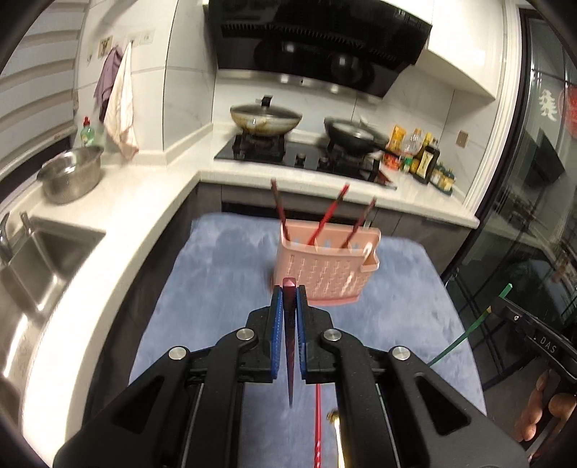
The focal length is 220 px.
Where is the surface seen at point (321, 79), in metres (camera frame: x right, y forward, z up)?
(0.162, 0.910, 0.780)

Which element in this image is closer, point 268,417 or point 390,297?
point 268,417

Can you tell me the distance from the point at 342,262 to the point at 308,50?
98.1 centimetres

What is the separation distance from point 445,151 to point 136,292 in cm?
165.1

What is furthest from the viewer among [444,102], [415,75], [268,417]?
[444,102]

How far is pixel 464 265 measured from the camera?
1656mm

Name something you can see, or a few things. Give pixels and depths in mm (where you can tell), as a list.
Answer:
- pink slotted utensil caddy (321,274): 366 mm
- dark red chopstick (289,345)
- blue plush mat (223,274): 438 mm

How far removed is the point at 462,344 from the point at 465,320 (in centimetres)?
83.5

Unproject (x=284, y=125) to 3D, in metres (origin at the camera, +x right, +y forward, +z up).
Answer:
(-0.019, 0.814, 0.435)

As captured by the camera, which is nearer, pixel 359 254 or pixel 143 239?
pixel 359 254

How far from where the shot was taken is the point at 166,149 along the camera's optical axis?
65.7 centimetres

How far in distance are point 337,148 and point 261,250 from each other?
718mm

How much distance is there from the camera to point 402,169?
111.4cm

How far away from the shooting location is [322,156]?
1.002m

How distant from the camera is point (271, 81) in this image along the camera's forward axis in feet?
3.223

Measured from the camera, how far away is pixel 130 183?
0.547m

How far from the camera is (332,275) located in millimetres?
373

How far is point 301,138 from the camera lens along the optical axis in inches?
45.72
